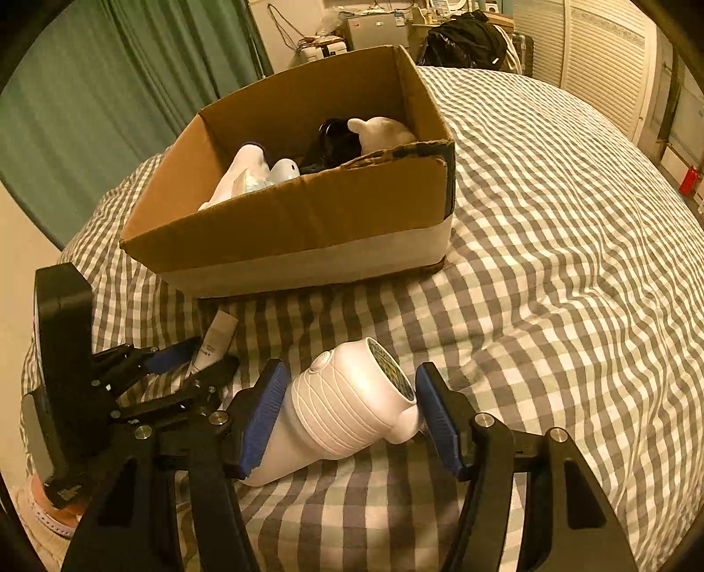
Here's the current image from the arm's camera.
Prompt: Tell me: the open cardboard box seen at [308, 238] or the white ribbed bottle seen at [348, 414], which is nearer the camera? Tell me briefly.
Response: Looks like the white ribbed bottle.

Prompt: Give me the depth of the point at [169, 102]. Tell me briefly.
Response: Depth: 1.330 metres.

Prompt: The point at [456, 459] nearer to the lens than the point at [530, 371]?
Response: Yes.

